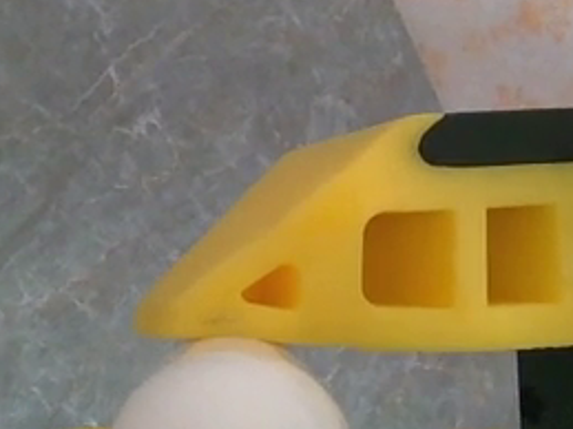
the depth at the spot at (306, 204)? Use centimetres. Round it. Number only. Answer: 9
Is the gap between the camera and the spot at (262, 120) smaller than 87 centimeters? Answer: yes
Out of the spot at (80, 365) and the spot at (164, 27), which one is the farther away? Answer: spot at (164, 27)
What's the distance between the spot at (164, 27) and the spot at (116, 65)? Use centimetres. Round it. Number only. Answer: 5
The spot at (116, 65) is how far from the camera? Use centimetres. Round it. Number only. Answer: 43
